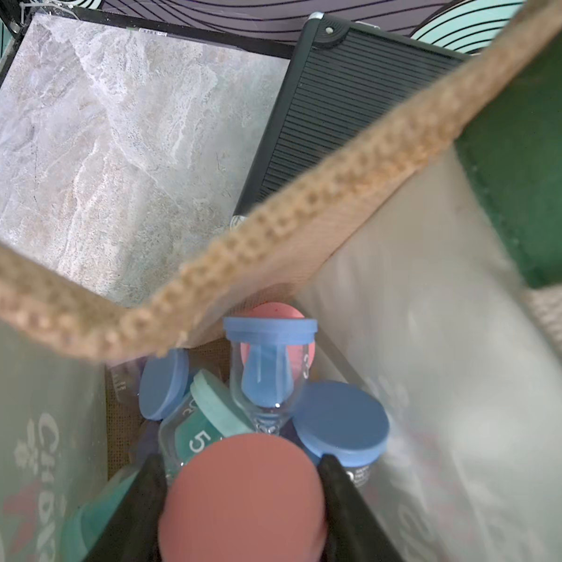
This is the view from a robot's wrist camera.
(1) distance camera the black case seen at (357,69)
Solution: Roughly 25.6 cm
(2) Could you tell me how far to the left or right the black case seen at (357,69) is from the fingers?
Solution: Right 9.8 cm
(3) Tell me whether the hand should shift up or down, as the wrist camera sees it, to point at the black case seen at (357,69).
Solution: Up
